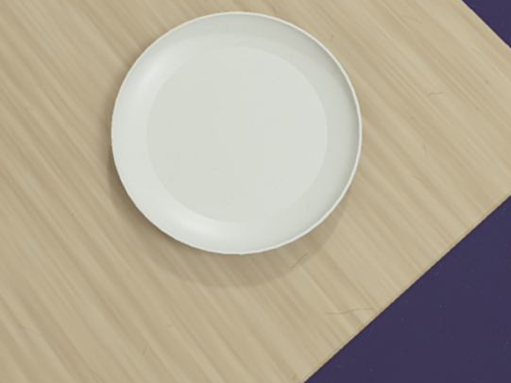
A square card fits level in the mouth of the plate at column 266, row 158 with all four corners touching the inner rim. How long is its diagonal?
0.13 m

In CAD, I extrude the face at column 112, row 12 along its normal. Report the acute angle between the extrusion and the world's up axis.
0°

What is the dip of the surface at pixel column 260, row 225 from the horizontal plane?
21°

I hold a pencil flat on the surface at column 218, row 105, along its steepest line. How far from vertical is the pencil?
90°

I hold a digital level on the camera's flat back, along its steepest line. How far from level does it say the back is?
8°

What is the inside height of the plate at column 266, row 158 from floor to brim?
0.01 m

